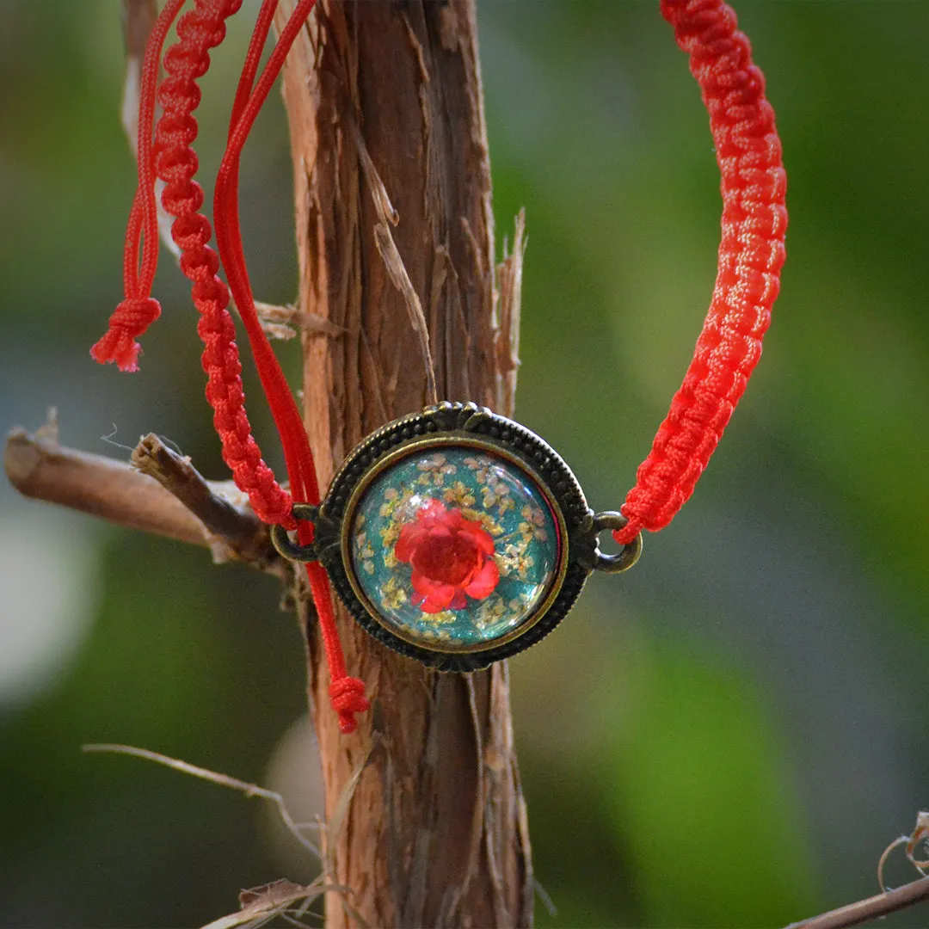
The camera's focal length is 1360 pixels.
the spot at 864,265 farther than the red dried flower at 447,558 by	3.0 cm
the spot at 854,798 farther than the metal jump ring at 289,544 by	2.8 cm
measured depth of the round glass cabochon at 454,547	11.8 cm
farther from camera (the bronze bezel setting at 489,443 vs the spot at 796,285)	the spot at 796,285
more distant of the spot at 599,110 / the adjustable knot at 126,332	the spot at 599,110
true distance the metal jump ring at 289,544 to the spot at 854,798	7.0 cm
